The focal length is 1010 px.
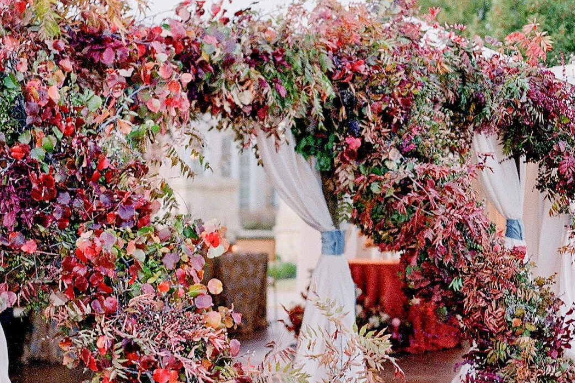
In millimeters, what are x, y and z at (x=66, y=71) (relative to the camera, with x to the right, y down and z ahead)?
(-812, -441, 3784)

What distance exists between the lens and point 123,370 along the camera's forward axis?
11.0ft

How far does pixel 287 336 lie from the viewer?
985 centimetres

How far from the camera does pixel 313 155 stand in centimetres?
528

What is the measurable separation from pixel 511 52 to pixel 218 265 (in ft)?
15.5

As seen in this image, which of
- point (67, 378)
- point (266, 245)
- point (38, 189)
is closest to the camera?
point (38, 189)

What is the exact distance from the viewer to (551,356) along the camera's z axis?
484 centimetres

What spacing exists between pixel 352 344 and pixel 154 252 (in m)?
0.76

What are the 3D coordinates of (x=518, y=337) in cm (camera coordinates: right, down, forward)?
(112, 71, 485)

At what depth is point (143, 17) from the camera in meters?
4.24

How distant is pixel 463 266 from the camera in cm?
484

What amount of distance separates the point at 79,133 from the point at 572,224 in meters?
3.50

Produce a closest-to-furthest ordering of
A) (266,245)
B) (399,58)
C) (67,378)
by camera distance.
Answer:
1. (399,58)
2. (67,378)
3. (266,245)

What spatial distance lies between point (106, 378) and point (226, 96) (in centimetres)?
154

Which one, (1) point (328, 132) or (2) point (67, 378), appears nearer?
(1) point (328, 132)

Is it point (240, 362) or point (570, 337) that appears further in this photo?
point (570, 337)

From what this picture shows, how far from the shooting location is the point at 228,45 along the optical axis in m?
4.37

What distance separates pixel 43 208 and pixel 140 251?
38 cm

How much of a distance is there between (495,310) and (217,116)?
1633 mm

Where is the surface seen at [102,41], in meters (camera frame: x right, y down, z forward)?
(-0.71, -0.58, 3.95)

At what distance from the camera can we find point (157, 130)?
385cm

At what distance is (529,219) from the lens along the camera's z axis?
27.4 feet

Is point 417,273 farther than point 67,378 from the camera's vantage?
No
